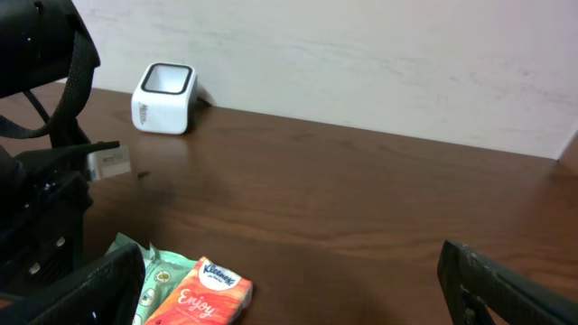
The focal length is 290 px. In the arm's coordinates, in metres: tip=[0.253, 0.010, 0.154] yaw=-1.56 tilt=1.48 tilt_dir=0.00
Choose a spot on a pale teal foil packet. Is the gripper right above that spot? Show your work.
Pale teal foil packet: at (167, 265)
Where the gripper would land: below the image
Offset right in the image ≈ -0.085 m
Offset up in the image ≈ 0.100 m
Image right, in the arm's axes = (cos(yaw), sin(yaw)) = (cos(-1.56), sin(-1.56)) = (0.011, -1.000)
Image up, in the arm's axes = (-sin(yaw), cos(yaw)) = (1.000, 0.011)
Move = offset right × image right + offset up × image up = -0.085 × (0.011, -1.000) + 0.100 × (1.000, 0.011) = (0.099, 0.086) m
Target = tip + move = (0.253, 0.010) + (0.099, 0.086) = (0.352, 0.096) m
Length of the move = √(0.099² + 0.086²) = 0.131 m
Lined up (within 0.02 m)? 0.131 ≥ 0.02, so no
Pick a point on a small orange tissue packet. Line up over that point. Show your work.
Small orange tissue packet: at (209, 298)
Where the gripper would land: below the image
Offset right in the image ≈ -0.044 m
Offset up in the image ≈ 0.071 m
Image right, in the arm's axes = (cos(yaw), sin(yaw)) = (cos(-1.56), sin(-1.56)) = (0.011, -1.000)
Image up, in the arm's axes = (-sin(yaw), cos(yaw)) = (1.000, 0.011)
Move = offset right × image right + offset up × image up = -0.044 × (0.011, -1.000) + 0.071 × (1.000, 0.011) = (0.071, 0.045) m
Target = tip + move = (0.253, 0.010) + (0.071, 0.045) = (0.324, 0.055) m
Length of the move = √(0.071² + 0.045²) = 0.084 m
Lined up before moving (within 0.02 m)? 0.084 ≥ 0.02, so no
